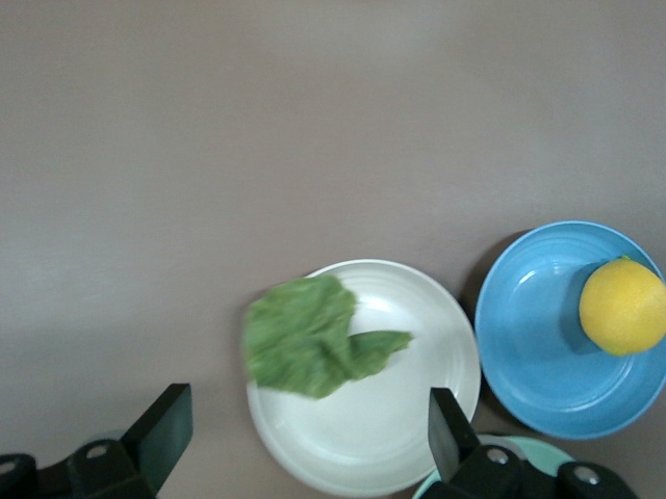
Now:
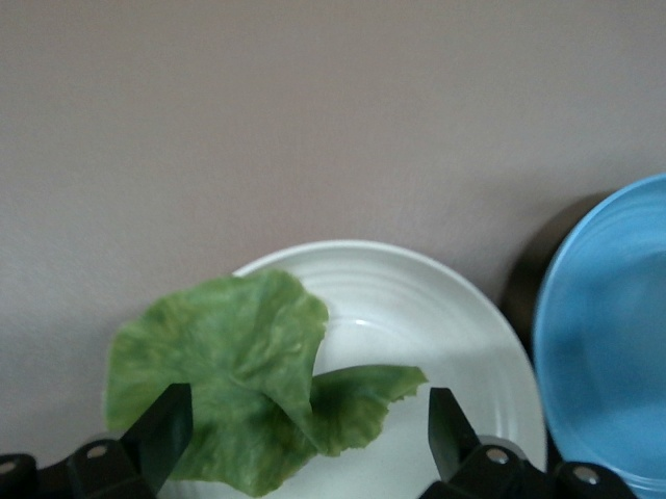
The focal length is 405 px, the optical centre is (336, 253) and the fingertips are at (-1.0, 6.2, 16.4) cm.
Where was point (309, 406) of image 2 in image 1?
[345, 351]
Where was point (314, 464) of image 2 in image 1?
[347, 385]
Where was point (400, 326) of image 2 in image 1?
[399, 309]
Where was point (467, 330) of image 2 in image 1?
[439, 313]
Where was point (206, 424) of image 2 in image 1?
[289, 359]
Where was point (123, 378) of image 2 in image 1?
[249, 331]
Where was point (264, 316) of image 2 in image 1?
[322, 300]
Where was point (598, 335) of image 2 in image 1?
[517, 315]
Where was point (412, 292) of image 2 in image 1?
[406, 289]
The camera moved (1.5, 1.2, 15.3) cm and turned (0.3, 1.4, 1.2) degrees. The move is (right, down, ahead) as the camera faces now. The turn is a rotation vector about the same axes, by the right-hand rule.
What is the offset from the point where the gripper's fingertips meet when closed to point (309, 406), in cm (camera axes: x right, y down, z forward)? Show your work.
Same point in image 1: (345, 351)
Lens distortion: small
Without the rotation = (345, 351) rotated by (-0.3, -1.4, -1.2) degrees = (337, 353)
Parallax in y = 353 - 406 = -53 px
Pixels from centre = 353 - 253 = 100 px
Depth = (focal length × move down - pixels from centre × move ahead) / parallax = (405 × 1.2 - 100 × 15.3) / (-53) = (486 - 1530) / (-53) = -1044 / (-53) = 19.7 cm
Right of the camera = (x - centre x) × depth / focal length = (309 - 336) × 19.7 / 405 = -1.3 cm
Down from the camera = (y - centre y) × depth / focal length = (406 - 253) × 19.7 / 405 = 7.4 cm
Offset = (right, down, depth) - fingertips = (-1.3, 7.4, 19.7) - (-1.0, 6.2, 16.4) = (-0.3, 1.2, 3.3) cm
Would the fingertips close on that exact spot? no
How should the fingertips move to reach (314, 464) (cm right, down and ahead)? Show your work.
Same point in image 1: (347, 385)
Lens distortion: small
Without the rotation = (347, 385) rotated by (-0.3, -1.4, -1.2) degrees = (340, 387)
Parallax in y = 387 - 464 = -77 px
Pixels from centre = 387 - 253 = 134 px
Depth = (focal length × move down - pixels from centre × move ahead) / parallax = (405 × 1.2 - 134 × 15.3) / (-77) = (486 - 2050.2) / (-77) = -1564.2 / (-77) = 20.3 cm
Right of the camera = (x - centre x) × depth / focal length = (314 - 336) × 20.3 / 405 = -1.1 cm
Down from the camera = (y - centre y) × depth / focal length = (464 - 253) × 20.3 / 405 = 10.6 cm
Offset = (right, down, depth) - fingertips = (-1.1, 10.6, 20.3) - (-1.0, 6.2, 16.4) = (-0.1, 4.4, 3.9) cm
Would the fingertips close on that exact spot? no
